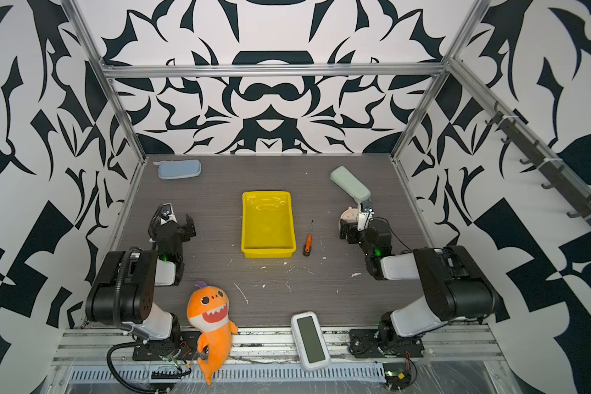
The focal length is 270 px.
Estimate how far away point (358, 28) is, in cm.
86.6
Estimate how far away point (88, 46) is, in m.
0.869
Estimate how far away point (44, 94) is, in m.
0.711
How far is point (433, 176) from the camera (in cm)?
101.6
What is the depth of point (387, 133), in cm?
119.7
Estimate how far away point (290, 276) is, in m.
0.888
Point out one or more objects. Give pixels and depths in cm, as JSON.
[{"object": "orange shark plush toy", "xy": [207, 307], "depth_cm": 74.2}, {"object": "yellow plastic bin", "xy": [268, 231], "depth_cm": 99.2}]
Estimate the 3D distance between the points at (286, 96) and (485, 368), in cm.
103.1
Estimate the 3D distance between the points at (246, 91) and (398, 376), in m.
1.016
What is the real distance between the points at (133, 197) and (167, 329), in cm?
65.4
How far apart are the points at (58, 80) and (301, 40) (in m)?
0.750
